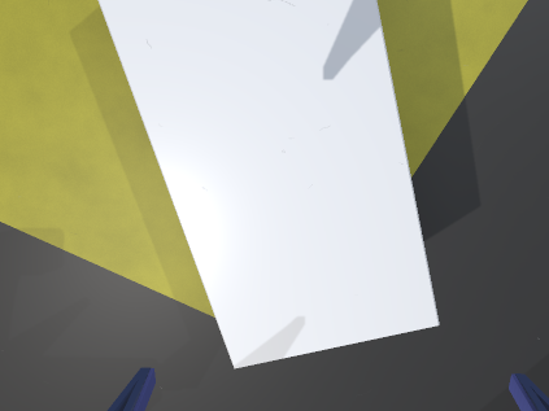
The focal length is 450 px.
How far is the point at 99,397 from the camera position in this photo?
1.204 feet

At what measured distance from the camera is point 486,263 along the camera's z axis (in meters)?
0.31

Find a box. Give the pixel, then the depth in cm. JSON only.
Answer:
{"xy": [274, 117], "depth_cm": 19.8}

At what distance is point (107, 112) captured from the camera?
27.9cm

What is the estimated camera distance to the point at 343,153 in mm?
203

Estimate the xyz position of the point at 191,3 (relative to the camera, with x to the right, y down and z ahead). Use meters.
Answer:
(-0.034, -0.083, 0.181)

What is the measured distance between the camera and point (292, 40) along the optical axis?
0.18 metres

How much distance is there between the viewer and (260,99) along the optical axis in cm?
19.5

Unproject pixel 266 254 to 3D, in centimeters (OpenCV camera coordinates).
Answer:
(-0.4, 2.3, 22.5)

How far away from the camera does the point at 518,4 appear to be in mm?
243

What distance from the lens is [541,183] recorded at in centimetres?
28.5
